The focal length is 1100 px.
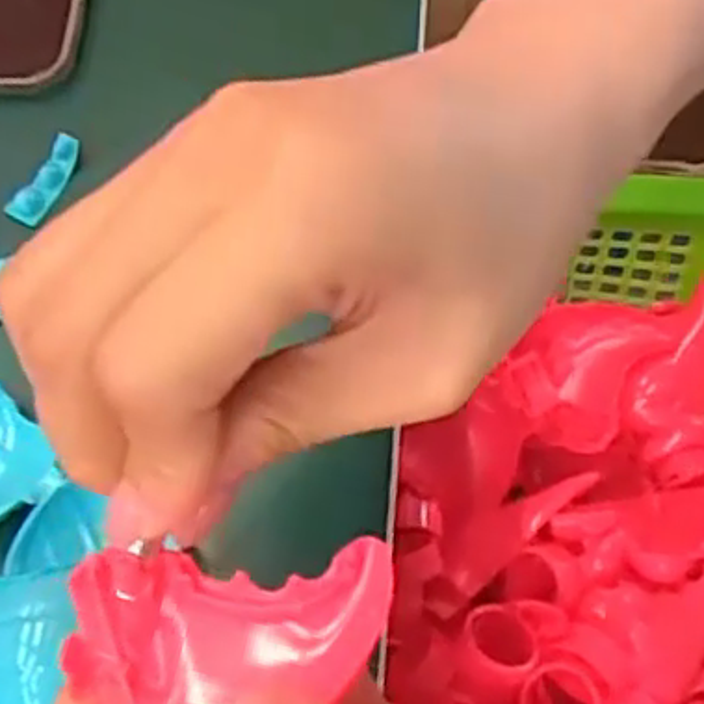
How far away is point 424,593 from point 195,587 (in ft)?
0.577

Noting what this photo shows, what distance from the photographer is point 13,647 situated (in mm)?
267

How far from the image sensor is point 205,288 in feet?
0.537

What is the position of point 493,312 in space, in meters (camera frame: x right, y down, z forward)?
(0.025, -0.007, 0.193)

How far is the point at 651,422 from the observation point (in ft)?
1.295

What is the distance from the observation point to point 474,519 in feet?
1.252

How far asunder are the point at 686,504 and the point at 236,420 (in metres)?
0.253

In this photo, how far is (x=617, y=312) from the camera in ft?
1.306

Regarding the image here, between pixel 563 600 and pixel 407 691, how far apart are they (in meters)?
0.057

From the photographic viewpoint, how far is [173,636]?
0.208 meters

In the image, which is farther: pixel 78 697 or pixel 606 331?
pixel 606 331

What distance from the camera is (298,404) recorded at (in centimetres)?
19.7

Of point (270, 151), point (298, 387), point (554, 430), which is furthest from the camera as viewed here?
point (554, 430)

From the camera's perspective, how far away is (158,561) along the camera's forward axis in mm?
203

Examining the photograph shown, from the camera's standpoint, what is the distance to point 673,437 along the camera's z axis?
0.397 metres

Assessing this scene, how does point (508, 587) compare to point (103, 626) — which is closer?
point (103, 626)

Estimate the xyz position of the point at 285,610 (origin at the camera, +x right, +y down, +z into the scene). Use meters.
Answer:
(-0.012, 0.046, 0.199)

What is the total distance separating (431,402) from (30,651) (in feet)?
0.420

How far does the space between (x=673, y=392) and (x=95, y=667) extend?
25.1cm

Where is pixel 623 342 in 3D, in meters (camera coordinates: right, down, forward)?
(0.098, -0.003, 0.397)

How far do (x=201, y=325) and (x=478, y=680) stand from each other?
215 millimetres

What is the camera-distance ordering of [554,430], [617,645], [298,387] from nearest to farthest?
[298,387] < [617,645] < [554,430]

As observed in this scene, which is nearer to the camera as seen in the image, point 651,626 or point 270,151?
point 270,151
